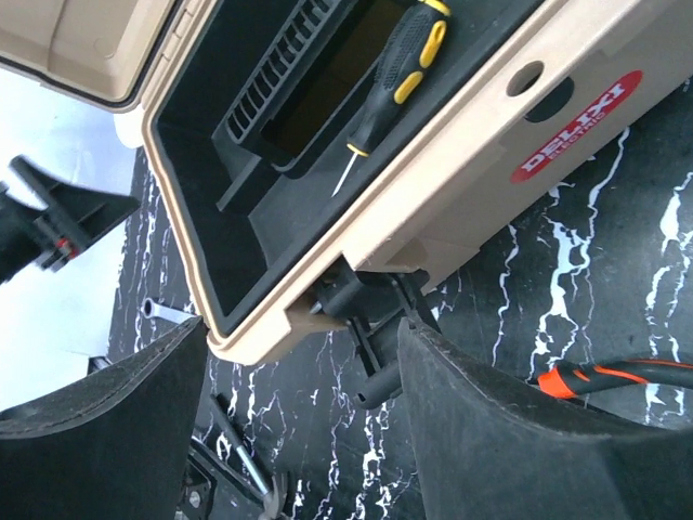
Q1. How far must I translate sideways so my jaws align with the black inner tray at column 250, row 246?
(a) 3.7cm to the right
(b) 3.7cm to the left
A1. (b) 3.7cm to the left

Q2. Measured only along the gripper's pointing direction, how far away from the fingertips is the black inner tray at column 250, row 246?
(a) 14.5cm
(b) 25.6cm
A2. (a) 14.5cm

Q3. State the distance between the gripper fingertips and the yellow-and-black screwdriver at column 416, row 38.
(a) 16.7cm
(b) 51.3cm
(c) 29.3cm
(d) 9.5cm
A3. (a) 16.7cm

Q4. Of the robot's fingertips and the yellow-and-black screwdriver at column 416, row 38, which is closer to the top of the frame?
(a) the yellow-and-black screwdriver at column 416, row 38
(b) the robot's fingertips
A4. (a) the yellow-and-black screwdriver at column 416, row 38

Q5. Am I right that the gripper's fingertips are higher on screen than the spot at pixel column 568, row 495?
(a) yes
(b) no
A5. (a) yes

